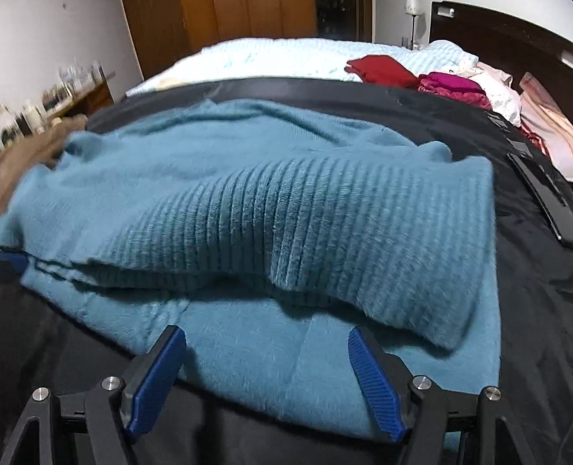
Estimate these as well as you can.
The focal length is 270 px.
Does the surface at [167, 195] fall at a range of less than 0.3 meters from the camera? yes
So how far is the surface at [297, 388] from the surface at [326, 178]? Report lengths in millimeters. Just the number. 96
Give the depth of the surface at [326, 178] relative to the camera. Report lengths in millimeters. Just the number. 121
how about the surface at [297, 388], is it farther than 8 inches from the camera no
